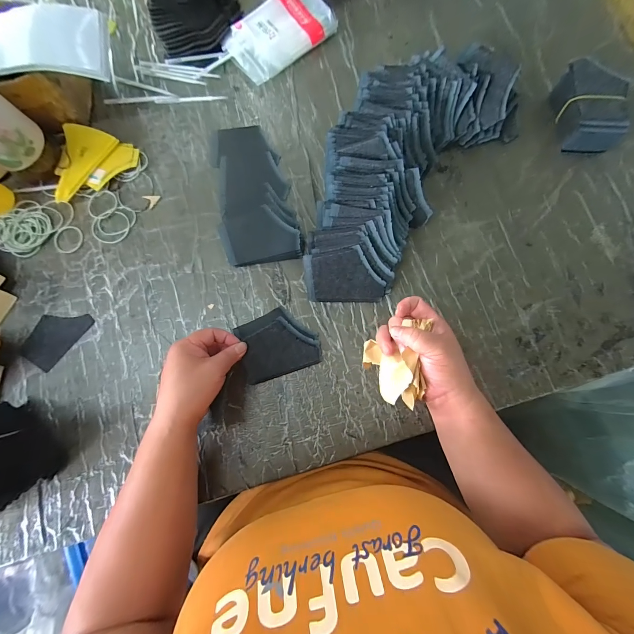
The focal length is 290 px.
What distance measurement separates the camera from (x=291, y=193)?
16.90 inches

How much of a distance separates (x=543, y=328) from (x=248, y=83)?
56.5 cm

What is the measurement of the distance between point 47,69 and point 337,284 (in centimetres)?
45.7

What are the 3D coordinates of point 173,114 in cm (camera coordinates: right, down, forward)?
(-22.7, -32.1, 45.5)

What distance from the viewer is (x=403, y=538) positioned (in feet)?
0.714

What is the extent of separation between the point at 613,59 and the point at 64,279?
2.869 feet

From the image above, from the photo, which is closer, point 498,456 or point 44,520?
point 498,456

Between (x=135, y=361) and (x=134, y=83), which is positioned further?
(x=134, y=83)

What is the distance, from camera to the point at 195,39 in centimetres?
46.4

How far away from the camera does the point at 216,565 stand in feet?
0.779

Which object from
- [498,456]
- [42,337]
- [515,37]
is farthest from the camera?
[515,37]

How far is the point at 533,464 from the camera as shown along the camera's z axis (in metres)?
0.296

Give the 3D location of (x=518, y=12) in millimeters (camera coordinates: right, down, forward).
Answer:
(324, -489, 462)

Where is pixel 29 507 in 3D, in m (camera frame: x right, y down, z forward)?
(-0.351, 0.233, 0.351)

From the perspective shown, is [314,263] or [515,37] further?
[515,37]

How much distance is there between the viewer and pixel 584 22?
456mm

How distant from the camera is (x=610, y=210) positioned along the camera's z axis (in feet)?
1.314

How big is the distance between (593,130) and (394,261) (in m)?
0.316

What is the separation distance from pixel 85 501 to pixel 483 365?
52.9 cm

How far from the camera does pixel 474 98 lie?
0.396 meters

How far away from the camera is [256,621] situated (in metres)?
0.188

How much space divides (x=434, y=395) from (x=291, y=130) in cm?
43.3

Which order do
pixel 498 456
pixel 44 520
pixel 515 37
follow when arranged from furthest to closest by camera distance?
pixel 515 37
pixel 44 520
pixel 498 456
